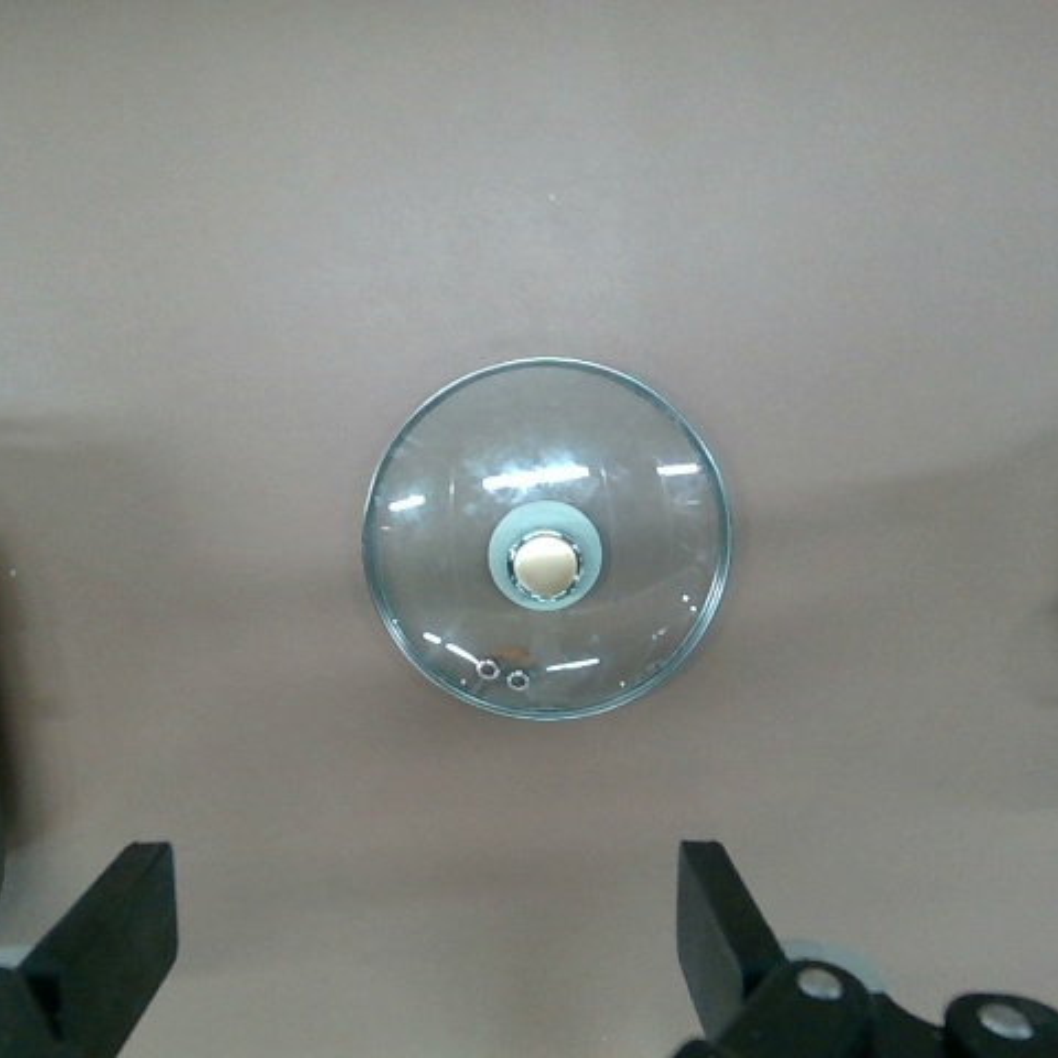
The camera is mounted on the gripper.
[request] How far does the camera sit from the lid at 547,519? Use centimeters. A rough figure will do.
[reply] about 53 centimeters
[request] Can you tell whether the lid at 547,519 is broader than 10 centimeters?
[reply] yes
